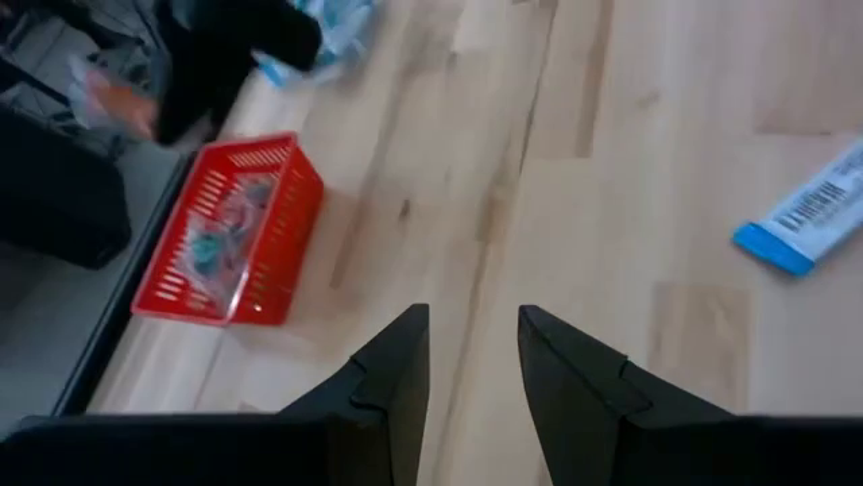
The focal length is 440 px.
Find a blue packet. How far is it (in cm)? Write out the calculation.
Location: (812, 213)
Edge pixels: (798, 191), (836, 243)
Size in the image = sqrt((836 - 798)^2 + (243 - 191)^2) = 64 px
Real size: about 3.0 cm
Distance = focal length * real size / size in the image = 440 * 3.0 / 64 = 20.6 cm
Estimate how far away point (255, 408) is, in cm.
31.3
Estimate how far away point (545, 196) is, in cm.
28.2
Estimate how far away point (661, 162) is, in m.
0.258
